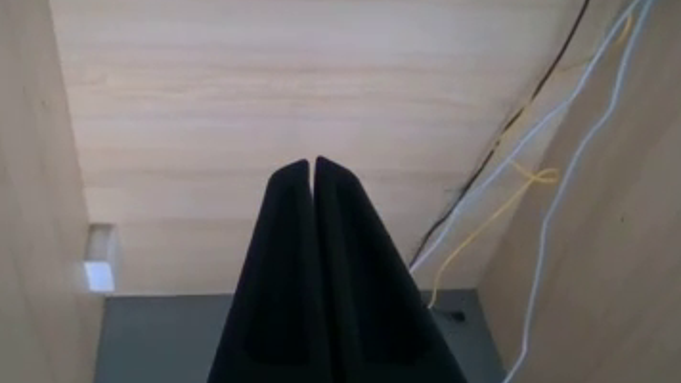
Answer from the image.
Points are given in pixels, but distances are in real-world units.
Q: Based on this photo, what's the distance between the spot at pixel x=291, y=0 and the spot at pixel x=176, y=46? Roughly is fine.
A: 16 cm
Q: What's the z-distance of the spot at pixel x=291, y=0 from the camera? Roughly is fine.
A: 79 cm
Q: What is the Euclidean distance between the spot at pixel x=442, y=41 and the spot at pixel x=588, y=311? Roughly is fine.
A: 43 cm
Q: Estimate the distance between the camera and the spot at pixel x=102, y=104. Roughly is fine.
A: 84 cm
Q: Give an estimate of the distance between the spot at pixel x=263, y=110 and the spot at pixel x=102, y=104. Roughly is fine.
A: 22 cm
Q: What's the distance from my viewpoint to the spot at pixel x=442, y=41? Roughly is fine.
A: 88 cm
Q: Which is closer to where the photo was taken from, the spot at pixel x=263, y=110 or the spot at pixel x=119, y=292?
A: the spot at pixel x=263, y=110
